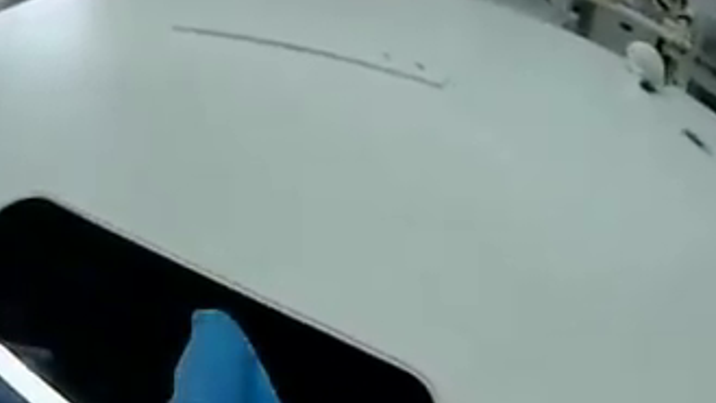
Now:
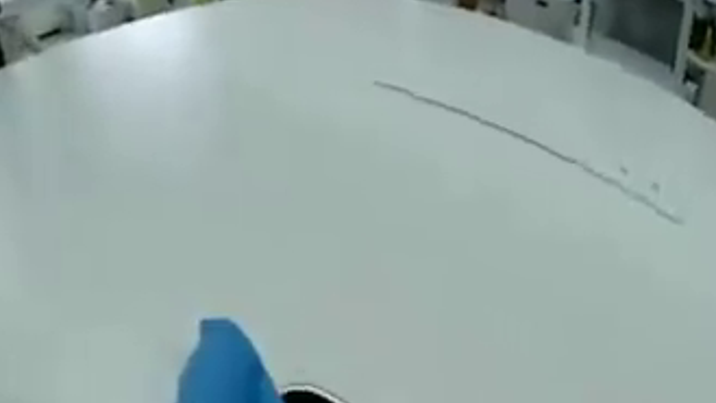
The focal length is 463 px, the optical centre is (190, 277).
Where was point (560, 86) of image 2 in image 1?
[367, 8]
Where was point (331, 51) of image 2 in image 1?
[149, 10]
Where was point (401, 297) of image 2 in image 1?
[116, 150]
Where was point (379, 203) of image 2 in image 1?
[126, 103]
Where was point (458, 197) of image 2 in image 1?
[194, 90]
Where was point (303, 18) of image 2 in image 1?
out of view
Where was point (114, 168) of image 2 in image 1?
out of view
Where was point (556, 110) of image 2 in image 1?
[345, 25]
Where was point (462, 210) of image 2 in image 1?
[192, 97]
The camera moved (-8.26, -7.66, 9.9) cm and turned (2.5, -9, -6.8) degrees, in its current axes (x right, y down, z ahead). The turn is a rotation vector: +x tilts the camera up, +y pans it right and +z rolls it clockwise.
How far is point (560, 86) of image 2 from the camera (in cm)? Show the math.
In image 1: (367, 8)
Lens distortion: too large to triangulate
Depth by eye ≈ 37.9 cm
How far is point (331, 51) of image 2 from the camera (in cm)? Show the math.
In image 1: (149, 10)
Lens distortion: too large to triangulate
Depth by eye ≈ 44.1 cm
